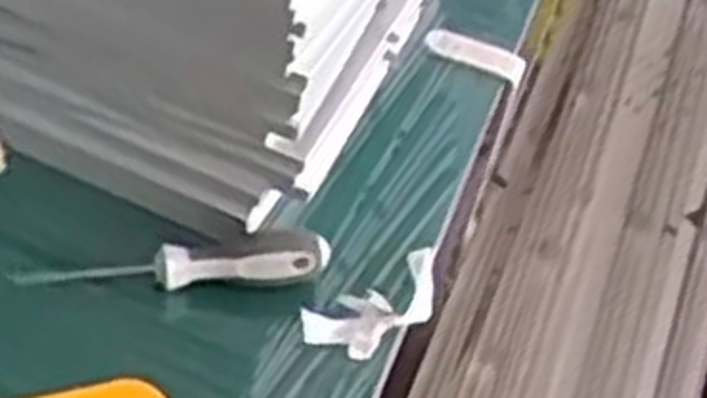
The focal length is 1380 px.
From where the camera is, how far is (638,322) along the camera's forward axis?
97.4 centimetres

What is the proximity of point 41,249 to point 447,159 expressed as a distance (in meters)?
0.323

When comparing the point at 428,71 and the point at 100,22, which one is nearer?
the point at 100,22

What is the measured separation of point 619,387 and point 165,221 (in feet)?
1.200

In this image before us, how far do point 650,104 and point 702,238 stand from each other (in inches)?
4.59

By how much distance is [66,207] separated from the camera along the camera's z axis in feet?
2.547

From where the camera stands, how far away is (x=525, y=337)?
952 millimetres

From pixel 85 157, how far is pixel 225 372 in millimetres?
161

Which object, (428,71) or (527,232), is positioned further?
(527,232)

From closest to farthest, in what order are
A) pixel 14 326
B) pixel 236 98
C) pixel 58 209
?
1. pixel 236 98
2. pixel 58 209
3. pixel 14 326

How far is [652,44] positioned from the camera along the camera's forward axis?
3.689ft

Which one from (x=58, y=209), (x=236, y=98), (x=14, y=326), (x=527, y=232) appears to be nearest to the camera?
(x=236, y=98)

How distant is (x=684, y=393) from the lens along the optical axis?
0.939 meters

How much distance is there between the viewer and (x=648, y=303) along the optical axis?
3.222 feet

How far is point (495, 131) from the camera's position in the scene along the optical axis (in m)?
0.903

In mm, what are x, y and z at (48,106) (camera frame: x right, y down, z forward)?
(-160, -49, 719)

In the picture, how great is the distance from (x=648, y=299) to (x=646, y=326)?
21 millimetres

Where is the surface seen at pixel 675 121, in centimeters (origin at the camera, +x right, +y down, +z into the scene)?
(23.0, -5.5, 104.2)

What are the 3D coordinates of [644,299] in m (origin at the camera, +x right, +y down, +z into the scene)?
(0.199, 0.070, 0.986)

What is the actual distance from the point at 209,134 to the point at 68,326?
22.5 centimetres

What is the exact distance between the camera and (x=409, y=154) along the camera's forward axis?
97.8 centimetres

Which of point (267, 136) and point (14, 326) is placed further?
point (14, 326)

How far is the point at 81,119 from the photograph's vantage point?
0.715 meters
